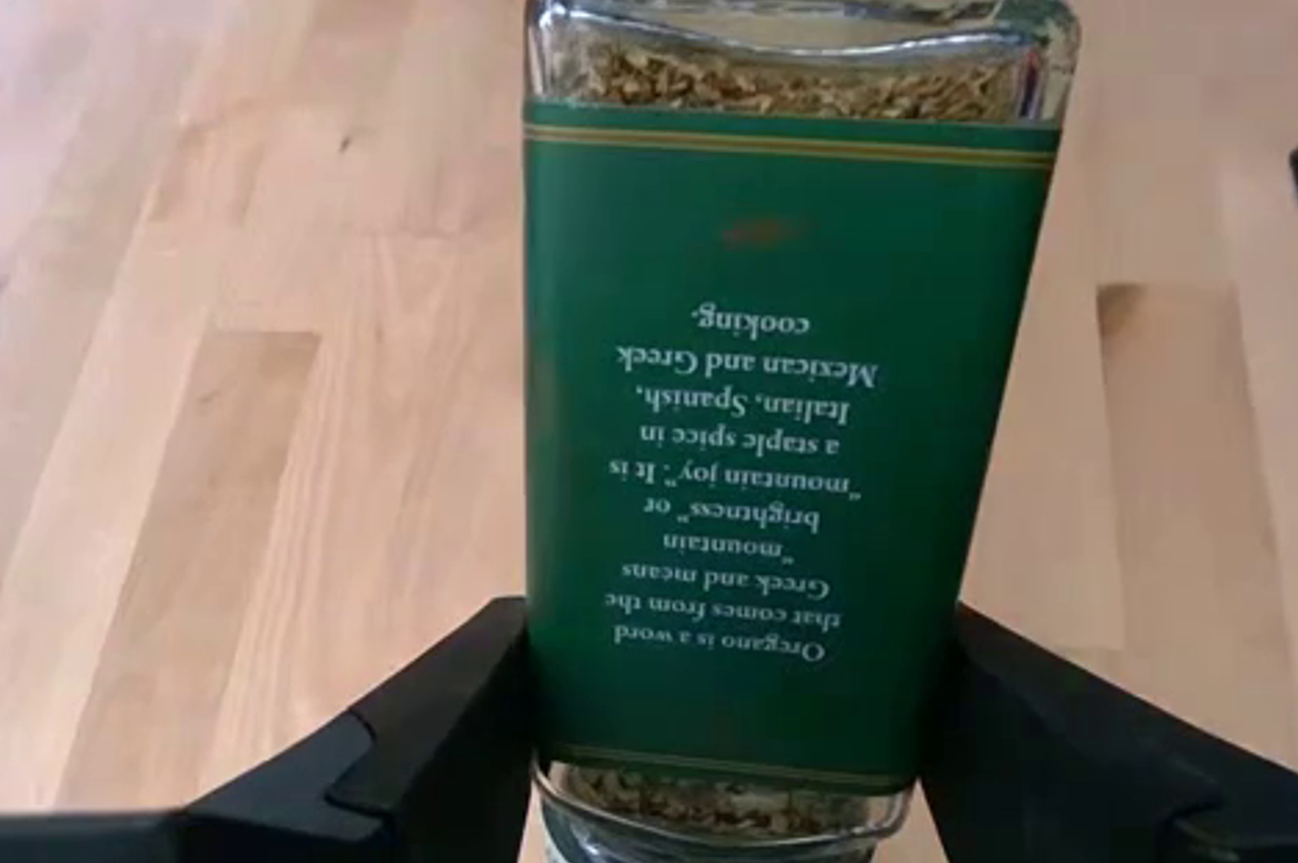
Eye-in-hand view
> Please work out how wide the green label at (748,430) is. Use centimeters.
3.9
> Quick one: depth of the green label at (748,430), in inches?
2.9
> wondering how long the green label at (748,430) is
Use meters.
0.058
